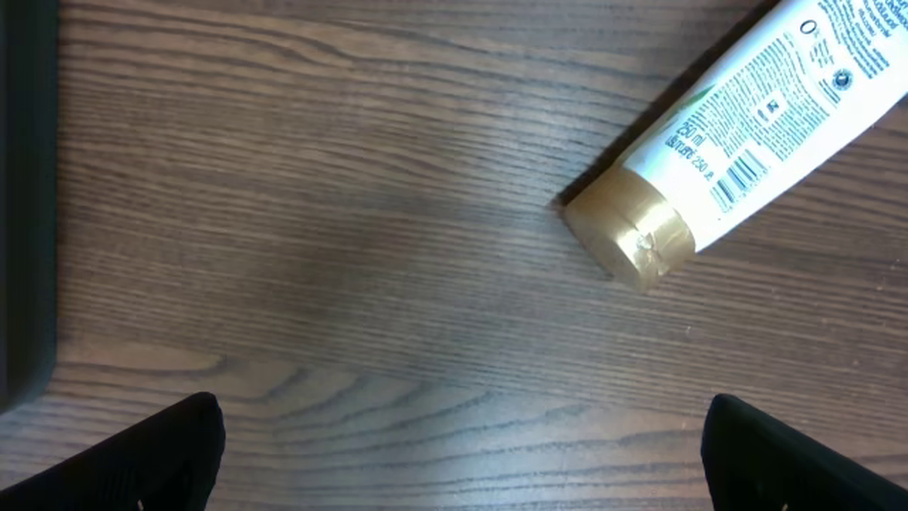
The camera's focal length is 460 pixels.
Before grasping the barcode at (739, 182), does the gripper need to go left? Write 1 for yes and 0 for no.
Answer:
0
Before grasping the cap at (622, 219), does the gripper need to go left? Write 1 for yes and 0 for no.
Answer:
0
Given the gripper's current pointing direction, how far ahead of the fingertips is the barcode at (739, 182), in cm?
Answer:
9.4
To center the gripper's aim on the barcode at (739, 182), which vertical direction in the camera picture?
Answer:
up
